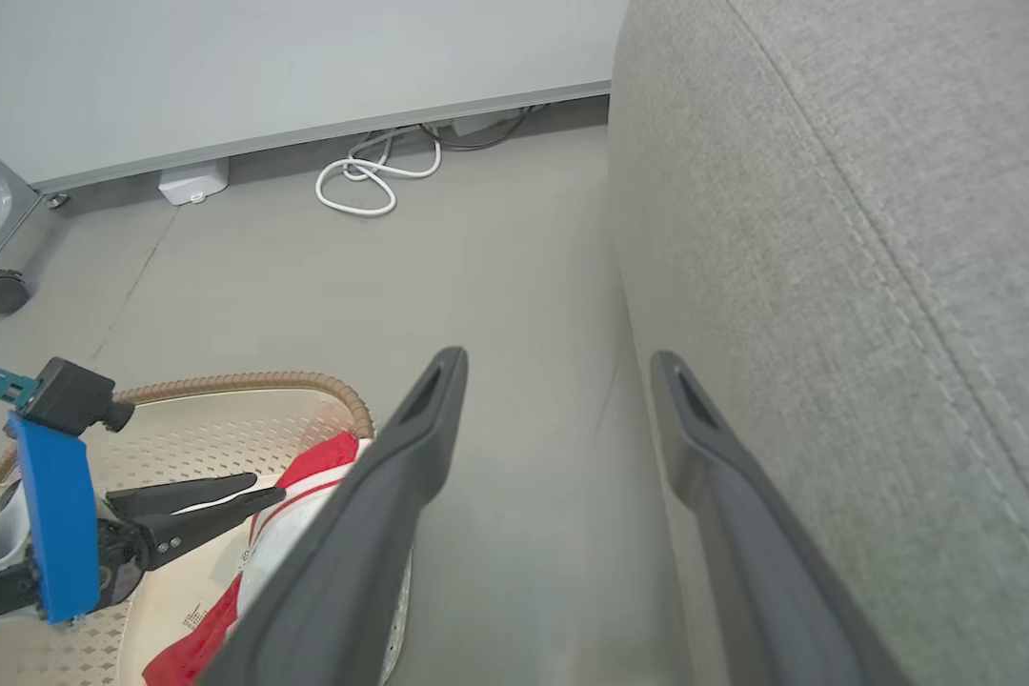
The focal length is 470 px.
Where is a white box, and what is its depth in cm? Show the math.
Location: (193, 180)
Edges: (160, 190), (228, 176)
Apparent size = sqrt((228 - 160)^2 + (190 - 176)^2) = 69 px
True size: about 10.1 cm
Distance from the camera = focal length * true size / apparent size = 470 * 10.1 / 69 = 68.8 cm
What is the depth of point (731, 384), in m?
0.16
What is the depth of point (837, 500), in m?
0.12
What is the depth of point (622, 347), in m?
0.50
